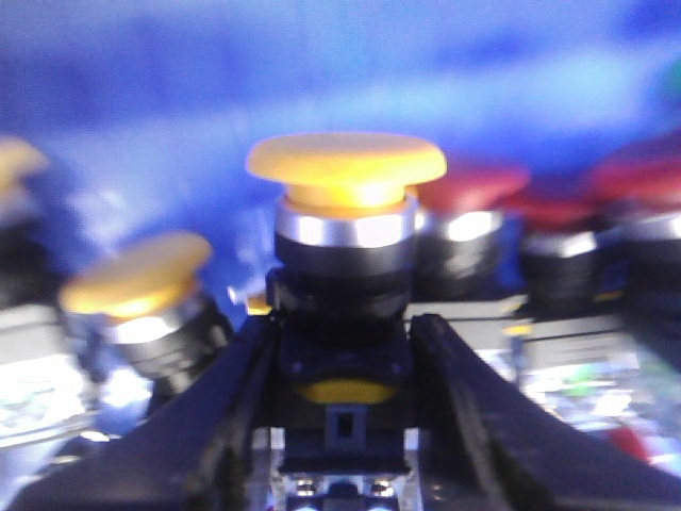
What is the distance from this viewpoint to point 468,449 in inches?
3.07

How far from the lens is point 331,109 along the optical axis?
0.166 m

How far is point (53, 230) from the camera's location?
0.160 metres

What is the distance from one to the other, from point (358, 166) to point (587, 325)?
0.106m

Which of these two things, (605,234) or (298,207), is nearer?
(298,207)

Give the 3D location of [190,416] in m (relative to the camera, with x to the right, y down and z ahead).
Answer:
(-0.021, 0.026, 0.074)

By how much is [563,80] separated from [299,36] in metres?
0.086

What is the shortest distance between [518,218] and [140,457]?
0.407ft

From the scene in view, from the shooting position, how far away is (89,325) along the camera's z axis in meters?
0.153

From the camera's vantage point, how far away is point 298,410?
0.101m

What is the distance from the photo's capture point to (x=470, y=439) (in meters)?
0.077

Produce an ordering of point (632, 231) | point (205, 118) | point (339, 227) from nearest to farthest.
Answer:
point (339, 227), point (632, 231), point (205, 118)

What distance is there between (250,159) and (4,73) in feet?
0.338

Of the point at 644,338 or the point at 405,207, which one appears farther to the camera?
the point at 644,338

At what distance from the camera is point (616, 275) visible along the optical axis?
0.154 m

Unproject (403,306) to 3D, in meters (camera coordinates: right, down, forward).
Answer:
(0.013, 0.015, 0.107)

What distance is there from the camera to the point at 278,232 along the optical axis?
0.337 feet

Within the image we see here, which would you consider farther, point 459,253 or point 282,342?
point 459,253

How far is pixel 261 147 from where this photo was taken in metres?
0.099

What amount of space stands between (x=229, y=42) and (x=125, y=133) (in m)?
0.042

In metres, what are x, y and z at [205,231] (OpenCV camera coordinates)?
(-0.044, 0.000, 0.169)

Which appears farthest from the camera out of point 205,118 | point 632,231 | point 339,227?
point 205,118

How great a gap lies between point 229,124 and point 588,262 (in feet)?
0.379
